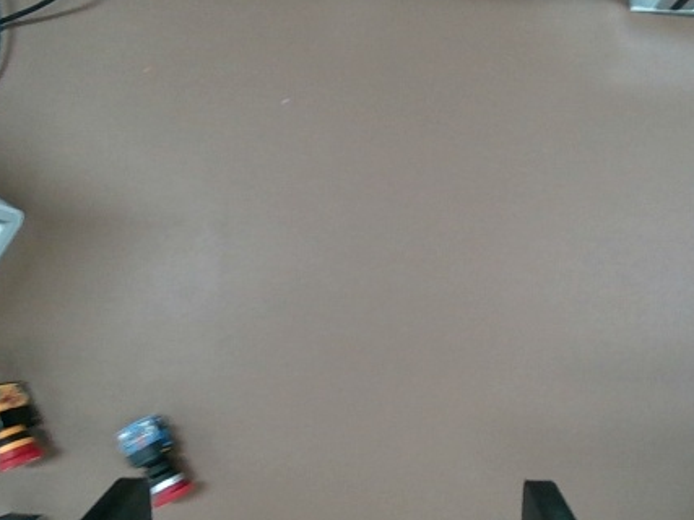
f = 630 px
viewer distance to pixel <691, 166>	56.4 cm
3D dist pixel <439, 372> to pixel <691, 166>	29.9 cm
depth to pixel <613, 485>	55.0 cm
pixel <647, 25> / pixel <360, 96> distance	27.6 cm
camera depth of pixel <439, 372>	57.1 cm
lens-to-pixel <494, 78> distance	58.6 cm
